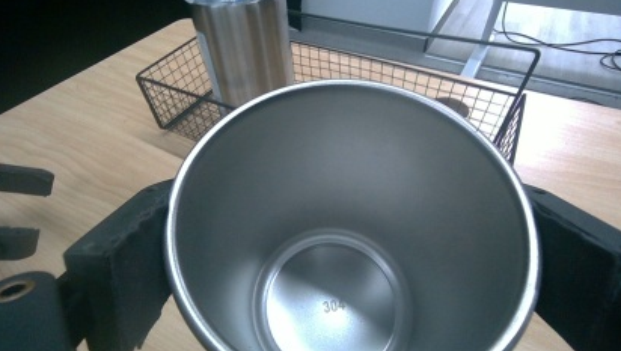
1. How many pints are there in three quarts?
There are six pints in three quarts.
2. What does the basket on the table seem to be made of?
It seems to be made of dark metal wire.
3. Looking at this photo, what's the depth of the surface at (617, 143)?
0.361 m
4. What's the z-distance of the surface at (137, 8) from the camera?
1.234 m
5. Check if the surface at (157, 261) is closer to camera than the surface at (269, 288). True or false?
True
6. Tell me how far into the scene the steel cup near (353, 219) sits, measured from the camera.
0.118 m
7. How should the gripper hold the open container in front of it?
Firmly, by opposite sides.
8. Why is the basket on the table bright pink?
The basket isn't pink; it is dark, close to black.
